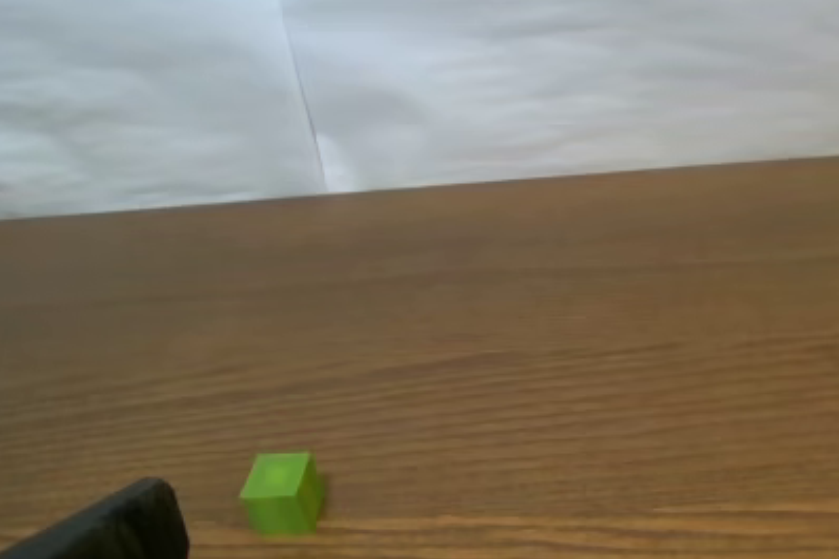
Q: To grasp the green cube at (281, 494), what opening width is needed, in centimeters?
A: About 3.6 centimeters
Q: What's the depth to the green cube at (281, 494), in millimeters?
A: About 303 millimeters
